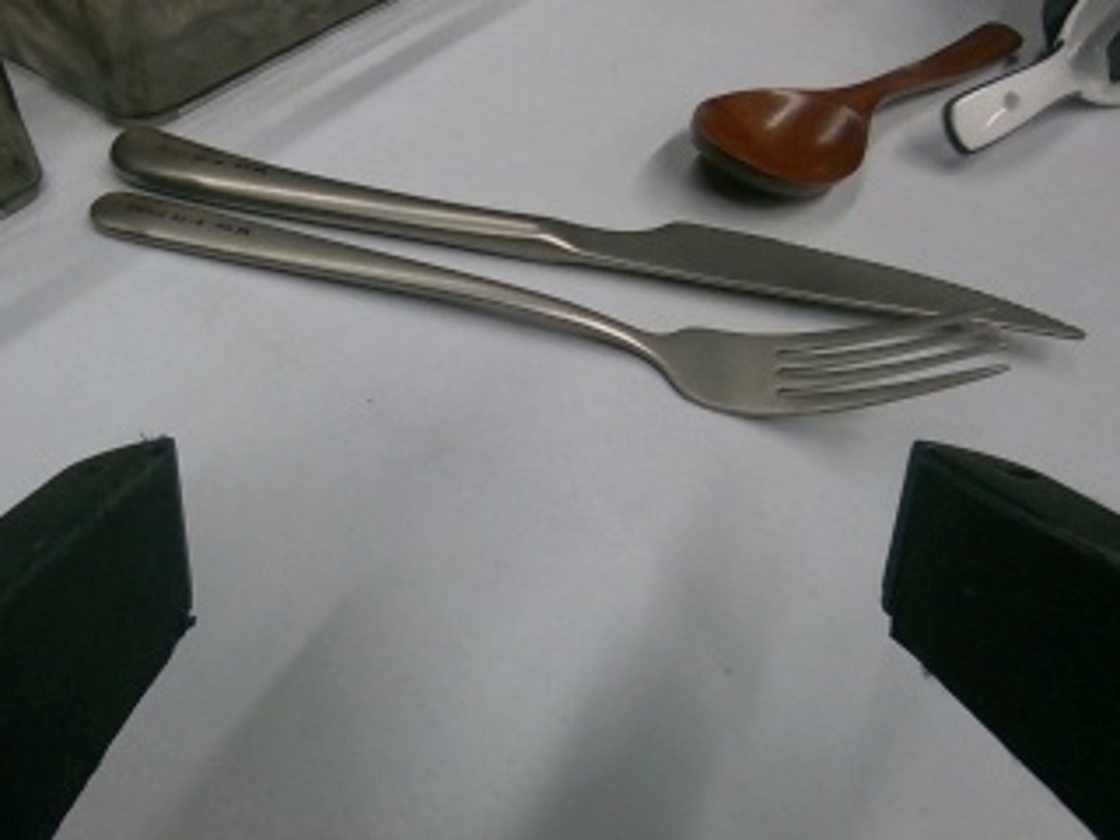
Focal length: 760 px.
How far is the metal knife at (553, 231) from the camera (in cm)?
18.0
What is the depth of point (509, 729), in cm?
11.7
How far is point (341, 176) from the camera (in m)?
0.19
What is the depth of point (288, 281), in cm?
16.9
